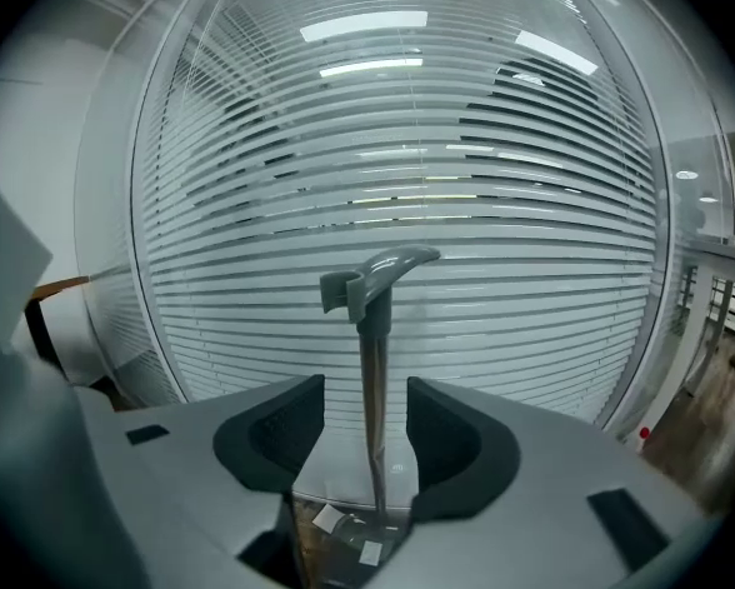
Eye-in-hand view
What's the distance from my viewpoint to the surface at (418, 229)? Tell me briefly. Maybe 191 mm.
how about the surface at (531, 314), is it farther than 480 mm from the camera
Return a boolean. False
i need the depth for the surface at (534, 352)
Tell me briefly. That's 215 mm.
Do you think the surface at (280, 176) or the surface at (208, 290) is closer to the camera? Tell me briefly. Going with the surface at (280, 176).
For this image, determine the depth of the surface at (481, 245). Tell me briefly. That's 187 mm.
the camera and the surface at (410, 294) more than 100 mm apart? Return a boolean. True
